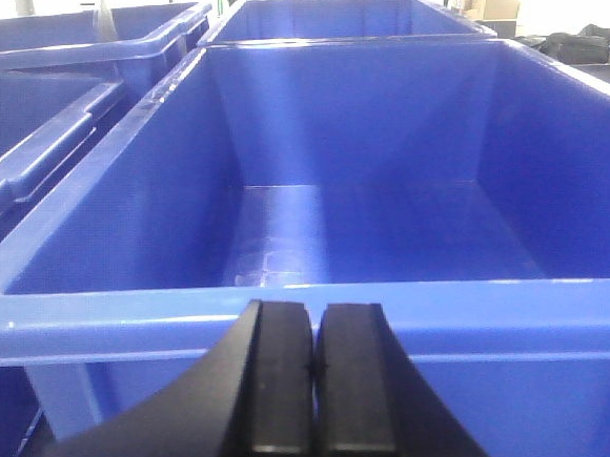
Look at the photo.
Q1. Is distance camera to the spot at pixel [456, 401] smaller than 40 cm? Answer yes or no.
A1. yes

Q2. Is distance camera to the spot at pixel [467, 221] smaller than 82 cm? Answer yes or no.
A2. yes

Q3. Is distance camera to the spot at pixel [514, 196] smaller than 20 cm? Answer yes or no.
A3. no

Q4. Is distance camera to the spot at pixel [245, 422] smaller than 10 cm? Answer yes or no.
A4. yes

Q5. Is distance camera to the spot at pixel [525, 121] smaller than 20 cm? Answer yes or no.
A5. no

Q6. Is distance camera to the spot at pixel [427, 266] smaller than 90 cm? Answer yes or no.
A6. yes

